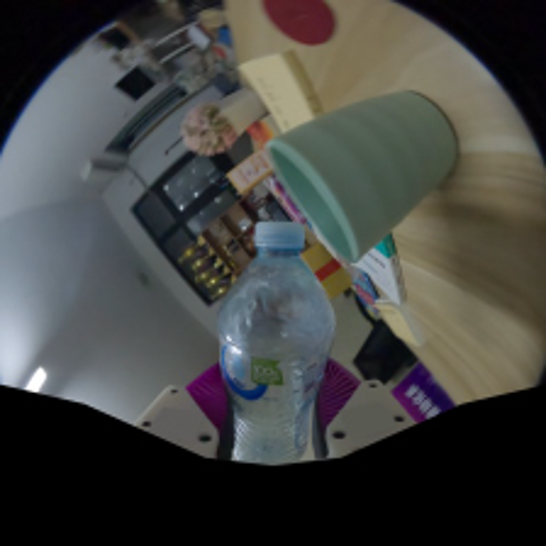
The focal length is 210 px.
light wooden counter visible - Yes
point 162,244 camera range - 3.36 metres
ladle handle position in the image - Ladle handle not visible
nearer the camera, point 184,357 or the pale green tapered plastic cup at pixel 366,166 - The pale green tapered plastic cup at pixel 366,166
